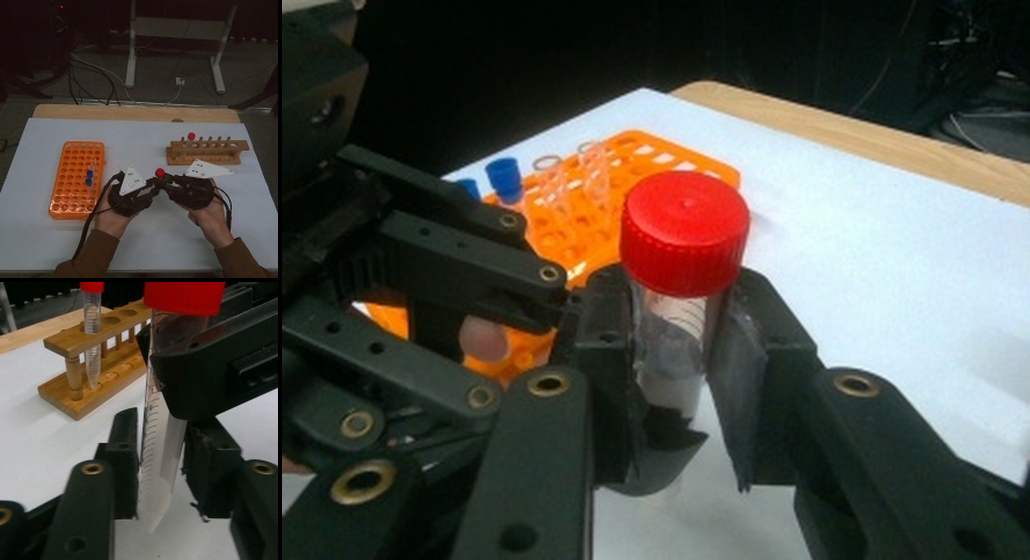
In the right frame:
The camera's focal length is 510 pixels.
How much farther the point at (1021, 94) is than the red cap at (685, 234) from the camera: 169.8 cm.
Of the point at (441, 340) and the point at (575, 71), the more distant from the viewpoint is the point at (575, 71).
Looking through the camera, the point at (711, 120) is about 52.4 cm away.
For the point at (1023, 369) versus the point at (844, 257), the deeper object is the point at (844, 257).
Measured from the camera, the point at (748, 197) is 41.0 cm away.
